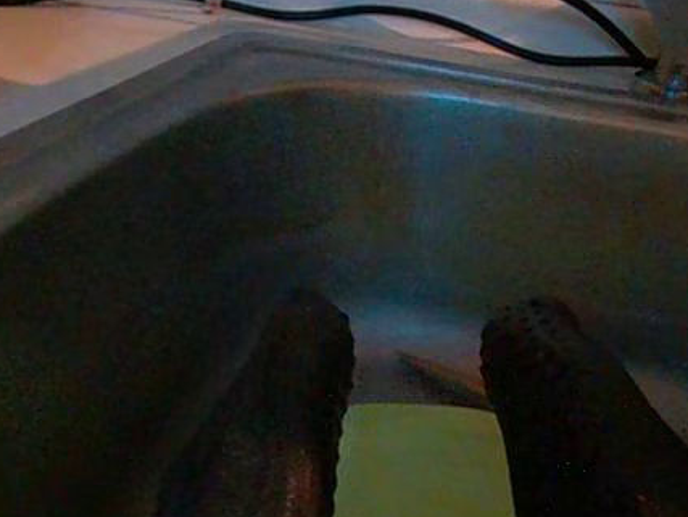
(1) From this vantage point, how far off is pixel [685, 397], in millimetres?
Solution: 360 mm.
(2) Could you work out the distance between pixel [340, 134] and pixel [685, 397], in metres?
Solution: 0.248 m.
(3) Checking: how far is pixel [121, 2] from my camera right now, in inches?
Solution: 16.7 in.
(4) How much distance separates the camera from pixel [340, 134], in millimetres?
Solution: 347 mm.
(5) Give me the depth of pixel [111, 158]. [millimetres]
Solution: 238 mm.
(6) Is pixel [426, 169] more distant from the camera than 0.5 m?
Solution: No.
